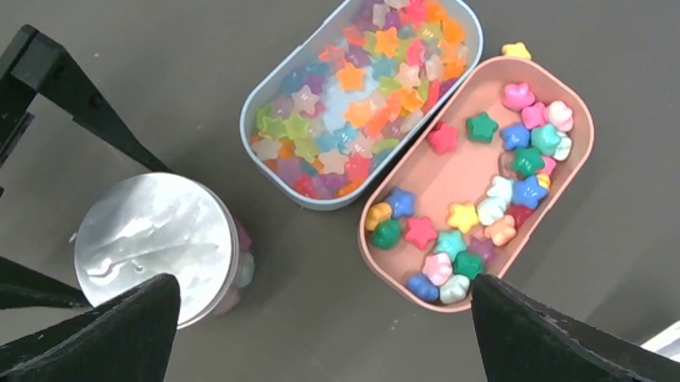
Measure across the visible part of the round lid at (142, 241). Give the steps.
Physical size ~ 8.5 cm
Edges: (80, 226), (235, 265)
Size in pixels = sqrt((235 - 80)**2 + (265 - 226)**2) = 160 px
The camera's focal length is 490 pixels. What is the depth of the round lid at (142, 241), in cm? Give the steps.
Distance from the camera = focal length * physical size / size in pixels = 490 * 8.5 / 160 = 26.0 cm
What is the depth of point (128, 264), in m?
0.256
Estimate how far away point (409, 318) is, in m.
0.359
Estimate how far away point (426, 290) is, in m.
0.340
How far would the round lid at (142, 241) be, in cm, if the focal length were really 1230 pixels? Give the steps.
Distance from the camera = focal length * physical size / size in pixels = 1230 * 8.5 / 160 = 65.3 cm
